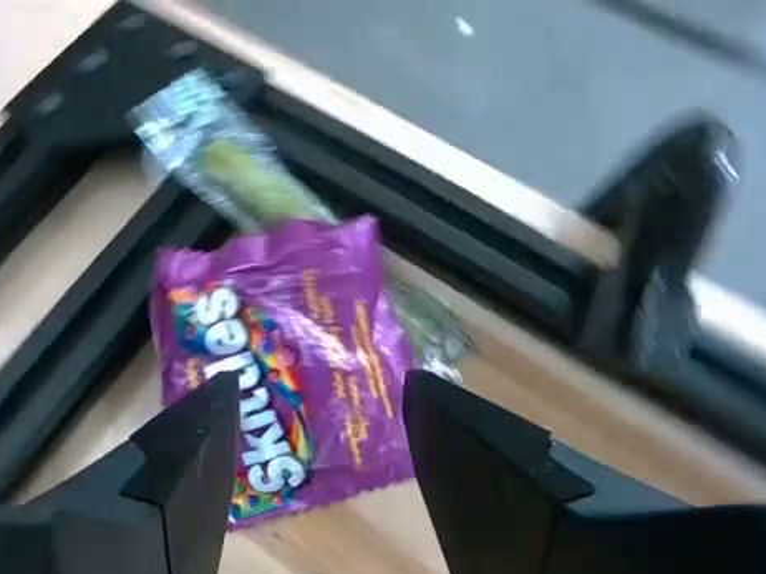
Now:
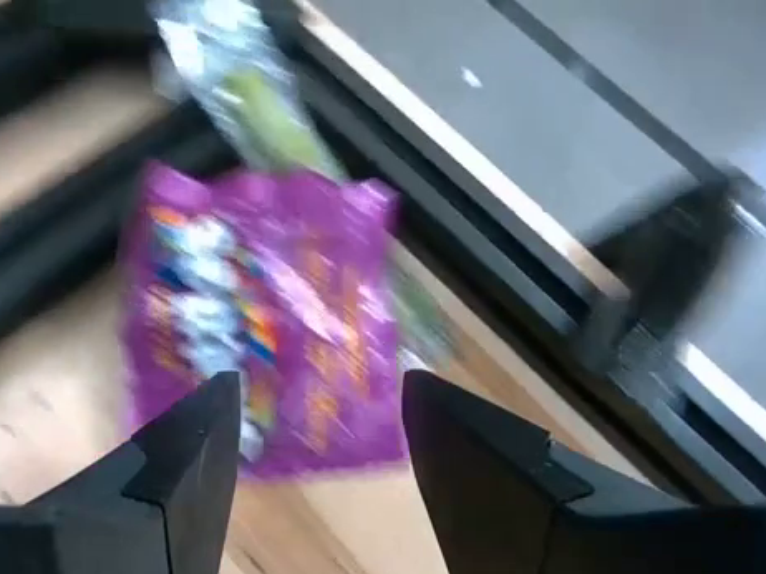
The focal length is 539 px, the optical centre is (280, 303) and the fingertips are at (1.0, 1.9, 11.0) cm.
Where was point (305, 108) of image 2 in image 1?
[283, 161]
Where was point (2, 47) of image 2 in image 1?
[12, 172]
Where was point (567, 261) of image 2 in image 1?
[558, 243]
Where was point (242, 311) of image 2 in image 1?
[262, 361]
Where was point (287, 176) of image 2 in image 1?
[276, 230]
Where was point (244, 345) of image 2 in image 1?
[269, 390]
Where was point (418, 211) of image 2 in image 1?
[411, 231]
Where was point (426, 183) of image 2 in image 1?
[412, 202]
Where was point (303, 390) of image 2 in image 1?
[332, 417]
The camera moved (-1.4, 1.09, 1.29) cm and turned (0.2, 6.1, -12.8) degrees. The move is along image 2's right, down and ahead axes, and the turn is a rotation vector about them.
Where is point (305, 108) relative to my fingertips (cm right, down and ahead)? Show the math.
In image 1: (283, 161)
Lens distortion: small
Corrected for the turn = (283, 161) rotated by (-0.2, -6.1, 12.8) degrees = (257, 161)
Parallax in y = 161 - 108 = 53 px
Pixels from centre = 161 - 303 = -142 px
Depth = (focal length × move down - pixels from centre × move ahead) / parallax = (539 × 1.09 - (-142) × 1.29) / 53 = (587.51 - (-183.18)) / 53 = 770.69 / 53 = 14.5 cm
Right of the camera = (x - centre x) × depth / focal length = (305 - 280) × 14.5 / 539 = 0.7 cm
Down from the camera = (y - centre y) × depth / focal length = (108 - 303) × 14.5 / 539 = -5.2 cm
From the fingertips = (right, down, depth) - fingertips = (0.7, -5.2, 14.5) - (1.0, 1.9, 11.0) = (-0.3, -7.1, 3.5) cm
Between the fingers? no
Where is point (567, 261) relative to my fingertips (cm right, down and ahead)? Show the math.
In image 1: (558, 243)
Lens distortion: small
Corrected for the turn = (558, 243) rotated by (-0.2, -6.1, 12.8) degrees = (495, 302)
Parallax in x = 495 - 567 = -72 px
Pixels from centre = 495 - 280 = 215 px
Depth = (focal length × move right - pixels from centre × move ahead) / parallax = (539 × (-1.4) - 215 × 1.29) / (-72) = (-754.6 - 277.35) / (-72) = -1031.95 / (-72) = 14.3 cm
Right of the camera = (x - centre x) × depth / focal length = (567 - 280) × 14.3 / 539 = 7.6 cm
Down from the camera = (y - centre y) × depth / focal length = (261 - 303) × 14.3 / 539 = -1.1 cm
From the fingertips = (right, down, depth) - fingertips = (7.6, -1.1, 14.3) - (1.0, 1.9, 11.0) = (6.6, -3.0, 3.3) cm
Between the fingers? no
